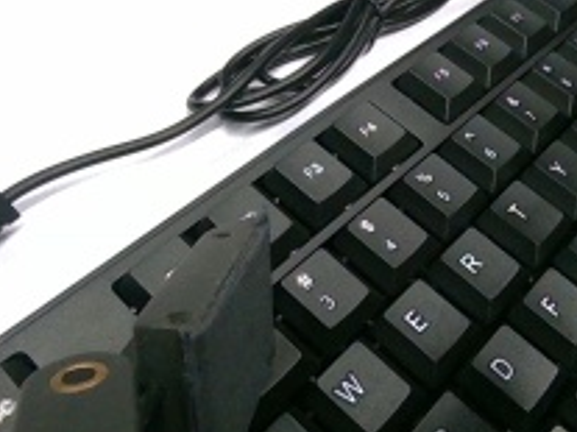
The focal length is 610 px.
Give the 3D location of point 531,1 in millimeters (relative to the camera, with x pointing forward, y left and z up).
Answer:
(180, -76, 67)

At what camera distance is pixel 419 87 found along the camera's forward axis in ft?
0.513

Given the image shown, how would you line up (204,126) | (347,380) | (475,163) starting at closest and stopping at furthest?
(347,380), (475,163), (204,126)

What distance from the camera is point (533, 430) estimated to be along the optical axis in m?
0.111

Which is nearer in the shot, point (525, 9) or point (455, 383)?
point (455, 383)

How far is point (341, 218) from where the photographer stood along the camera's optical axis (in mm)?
135

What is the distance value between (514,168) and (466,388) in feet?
0.195

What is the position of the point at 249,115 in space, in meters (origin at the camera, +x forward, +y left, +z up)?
(0.169, 0.010, 0.027)

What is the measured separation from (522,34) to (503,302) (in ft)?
0.284

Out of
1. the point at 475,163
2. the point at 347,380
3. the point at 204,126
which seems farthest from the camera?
the point at 204,126

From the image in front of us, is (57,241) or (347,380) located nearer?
(347,380)

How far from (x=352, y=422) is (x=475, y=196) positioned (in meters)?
0.060

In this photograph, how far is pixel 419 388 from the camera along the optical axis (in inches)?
4.42

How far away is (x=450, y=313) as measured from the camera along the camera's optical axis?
12.0 centimetres

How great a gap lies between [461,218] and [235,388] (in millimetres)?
76

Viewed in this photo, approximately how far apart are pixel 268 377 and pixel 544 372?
54 mm

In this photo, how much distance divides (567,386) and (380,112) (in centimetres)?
7.6

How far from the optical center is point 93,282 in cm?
12.5

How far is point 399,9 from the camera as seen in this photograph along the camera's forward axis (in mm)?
198

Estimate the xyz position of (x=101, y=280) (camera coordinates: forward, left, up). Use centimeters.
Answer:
(12.6, 3.6, -1.3)

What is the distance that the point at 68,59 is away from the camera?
0.188m

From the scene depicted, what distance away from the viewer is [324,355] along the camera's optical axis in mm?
119
